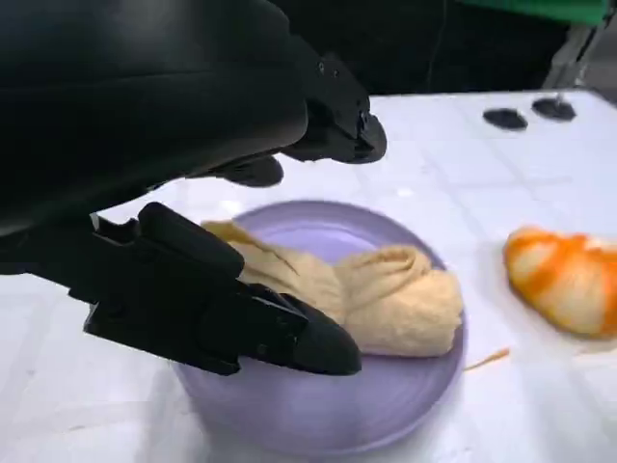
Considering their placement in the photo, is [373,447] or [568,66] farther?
[568,66]

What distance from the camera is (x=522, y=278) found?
28.6 cm

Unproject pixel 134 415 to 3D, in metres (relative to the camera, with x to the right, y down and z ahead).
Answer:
(-0.106, 0.108, 0.222)

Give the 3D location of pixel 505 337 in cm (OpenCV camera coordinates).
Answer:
(13.6, 7.4, 26.8)

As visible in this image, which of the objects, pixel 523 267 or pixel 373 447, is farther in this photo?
pixel 523 267

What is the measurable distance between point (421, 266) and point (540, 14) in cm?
72.2

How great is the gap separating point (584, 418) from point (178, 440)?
0.242 meters

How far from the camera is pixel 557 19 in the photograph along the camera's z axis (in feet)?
2.290

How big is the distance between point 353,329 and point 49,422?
18.4cm

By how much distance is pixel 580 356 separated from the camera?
258 mm

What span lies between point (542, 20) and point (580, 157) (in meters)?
0.424

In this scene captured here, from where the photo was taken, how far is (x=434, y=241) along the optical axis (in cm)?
33.5

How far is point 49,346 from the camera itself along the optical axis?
9.86 inches

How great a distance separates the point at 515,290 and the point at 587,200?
168 millimetres

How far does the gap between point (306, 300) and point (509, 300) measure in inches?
6.75

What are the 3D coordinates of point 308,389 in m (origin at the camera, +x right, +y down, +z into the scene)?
(-0.003, 0.096, 0.233)

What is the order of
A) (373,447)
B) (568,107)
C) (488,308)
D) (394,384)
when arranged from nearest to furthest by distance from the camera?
(373,447)
(394,384)
(488,308)
(568,107)

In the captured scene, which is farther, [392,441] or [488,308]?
[488,308]

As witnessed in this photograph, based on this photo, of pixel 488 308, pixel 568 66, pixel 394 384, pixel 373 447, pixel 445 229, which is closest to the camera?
pixel 373 447

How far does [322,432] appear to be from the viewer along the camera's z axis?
213 mm

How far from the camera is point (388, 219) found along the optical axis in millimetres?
308

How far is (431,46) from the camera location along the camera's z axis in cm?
73.3

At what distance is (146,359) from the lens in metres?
0.247
